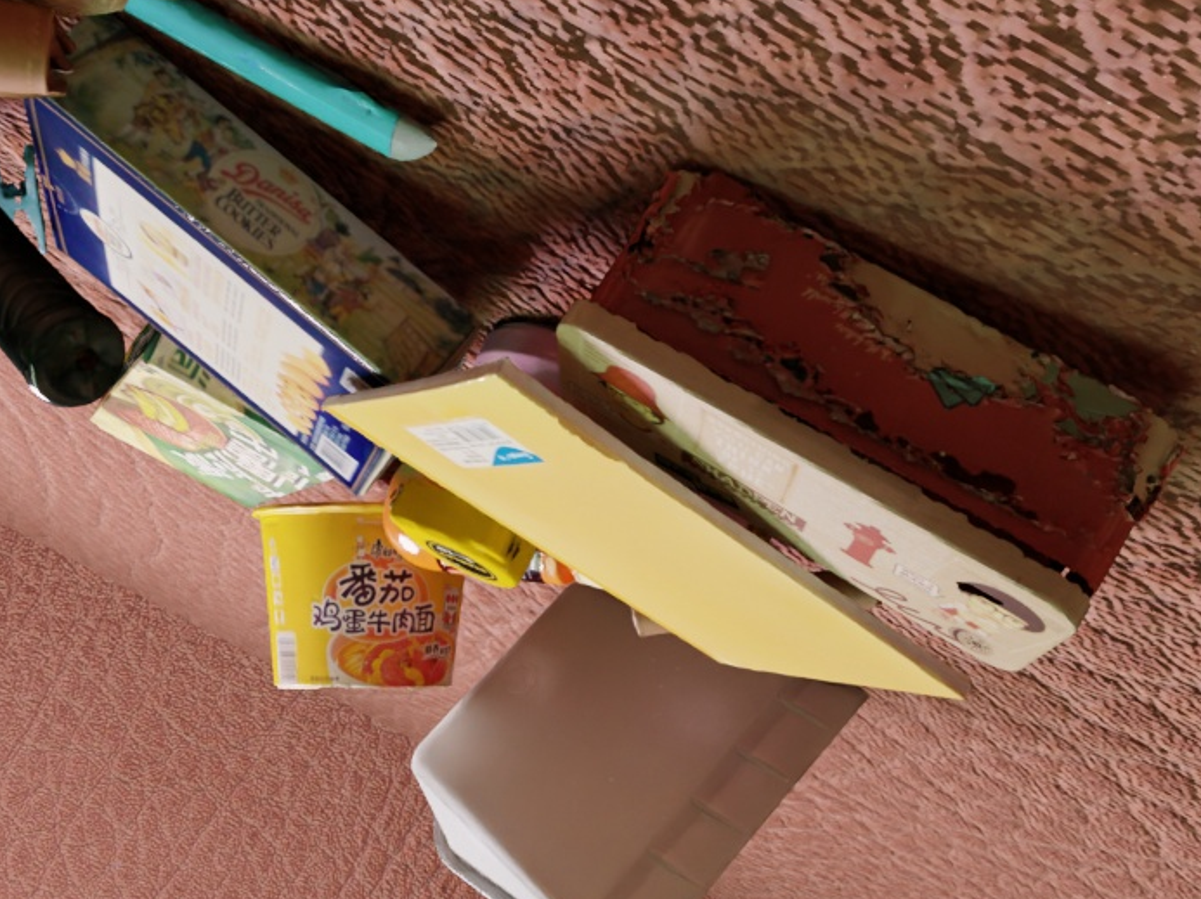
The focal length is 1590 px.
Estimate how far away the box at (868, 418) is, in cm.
47.7
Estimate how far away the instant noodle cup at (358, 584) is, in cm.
96.8
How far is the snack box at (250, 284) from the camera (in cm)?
64.1
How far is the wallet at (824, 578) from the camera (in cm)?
70.3
